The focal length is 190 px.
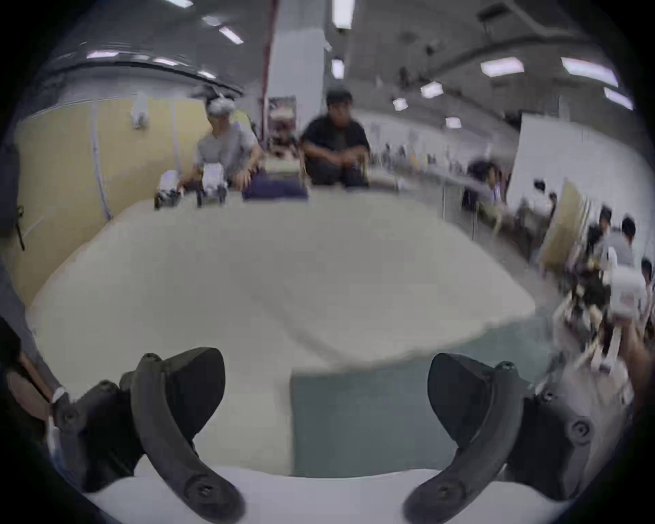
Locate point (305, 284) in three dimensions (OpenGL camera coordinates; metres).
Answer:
(-0.055, -0.057, -0.494)

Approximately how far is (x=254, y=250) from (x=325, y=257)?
0.230 metres

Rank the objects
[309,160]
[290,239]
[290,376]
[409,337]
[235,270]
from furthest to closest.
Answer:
1. [309,160]
2. [290,239]
3. [235,270]
4. [409,337]
5. [290,376]

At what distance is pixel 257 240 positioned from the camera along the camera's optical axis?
0.664m

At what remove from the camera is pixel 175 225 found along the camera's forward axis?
2.314 ft

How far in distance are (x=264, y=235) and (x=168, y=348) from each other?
0.516 metres

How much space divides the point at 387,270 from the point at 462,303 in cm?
26.6

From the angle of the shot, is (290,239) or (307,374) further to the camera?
(290,239)

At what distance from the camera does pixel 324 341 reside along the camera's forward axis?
13.80 inches

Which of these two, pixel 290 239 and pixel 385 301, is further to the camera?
pixel 290 239

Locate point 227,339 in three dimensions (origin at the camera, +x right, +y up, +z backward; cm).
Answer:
(-18.8, -14.7, -31.8)

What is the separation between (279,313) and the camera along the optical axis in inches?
15.53

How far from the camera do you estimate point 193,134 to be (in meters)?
1.575

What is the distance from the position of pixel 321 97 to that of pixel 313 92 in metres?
0.197

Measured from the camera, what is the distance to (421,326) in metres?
0.405

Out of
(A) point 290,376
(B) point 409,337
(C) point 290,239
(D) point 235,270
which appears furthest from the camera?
(C) point 290,239

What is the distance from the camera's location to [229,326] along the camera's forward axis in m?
0.343

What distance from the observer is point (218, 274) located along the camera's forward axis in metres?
0.473

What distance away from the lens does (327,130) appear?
1.261 metres

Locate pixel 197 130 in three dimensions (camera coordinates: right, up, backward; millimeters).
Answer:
(-1532, 1555, -1610)

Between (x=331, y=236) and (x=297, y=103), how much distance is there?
3.852 m

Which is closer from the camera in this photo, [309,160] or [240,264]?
[240,264]

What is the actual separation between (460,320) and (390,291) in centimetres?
21.6
